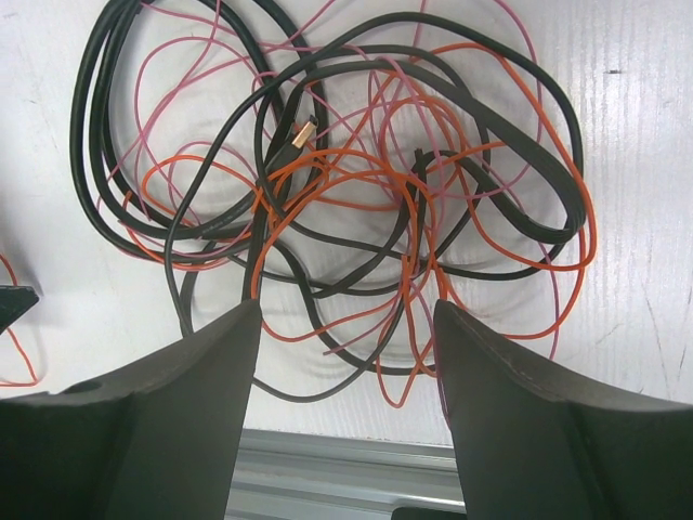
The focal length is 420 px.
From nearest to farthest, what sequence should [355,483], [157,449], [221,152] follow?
[157,449] → [221,152] → [355,483]

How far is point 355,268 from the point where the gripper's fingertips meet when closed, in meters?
0.068

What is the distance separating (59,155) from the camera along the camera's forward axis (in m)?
0.250

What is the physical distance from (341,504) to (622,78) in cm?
28.3

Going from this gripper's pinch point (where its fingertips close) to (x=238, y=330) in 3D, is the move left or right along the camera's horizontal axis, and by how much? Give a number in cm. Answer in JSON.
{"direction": "left", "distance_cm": 3.0}

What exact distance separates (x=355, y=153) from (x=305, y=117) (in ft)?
0.100

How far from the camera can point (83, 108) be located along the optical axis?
8.49 inches

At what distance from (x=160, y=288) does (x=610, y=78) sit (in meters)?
0.253

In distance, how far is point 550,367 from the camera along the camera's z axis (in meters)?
0.088

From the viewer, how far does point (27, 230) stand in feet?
0.924

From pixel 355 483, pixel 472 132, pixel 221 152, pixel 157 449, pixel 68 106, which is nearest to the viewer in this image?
pixel 157 449

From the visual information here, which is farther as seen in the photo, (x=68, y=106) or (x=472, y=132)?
(x=68, y=106)

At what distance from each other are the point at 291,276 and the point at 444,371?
0.381 ft

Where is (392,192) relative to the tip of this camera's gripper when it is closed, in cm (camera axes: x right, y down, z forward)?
(2.2, -5.1, 4.5)

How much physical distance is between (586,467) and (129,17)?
24.4 cm

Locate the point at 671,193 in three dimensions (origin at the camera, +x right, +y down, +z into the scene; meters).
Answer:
(0.125, -0.028, 0.162)

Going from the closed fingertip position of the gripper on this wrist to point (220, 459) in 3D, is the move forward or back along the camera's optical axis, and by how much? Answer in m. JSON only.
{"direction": "back", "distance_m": 0.044}

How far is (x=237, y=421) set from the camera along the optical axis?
121mm

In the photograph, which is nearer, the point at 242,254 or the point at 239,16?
the point at 239,16

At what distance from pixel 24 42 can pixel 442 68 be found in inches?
8.98

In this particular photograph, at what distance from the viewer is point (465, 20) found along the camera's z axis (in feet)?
0.535

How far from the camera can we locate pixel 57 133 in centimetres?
24.4

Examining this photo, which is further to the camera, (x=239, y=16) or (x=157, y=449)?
(x=239, y=16)

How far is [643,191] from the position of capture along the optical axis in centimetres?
16.4

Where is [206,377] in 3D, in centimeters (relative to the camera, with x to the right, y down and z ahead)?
(-3.2, 2.5, 9.5)

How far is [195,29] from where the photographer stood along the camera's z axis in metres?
0.197

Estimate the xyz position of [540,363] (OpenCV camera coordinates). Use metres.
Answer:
(0.041, 0.021, 0.090)
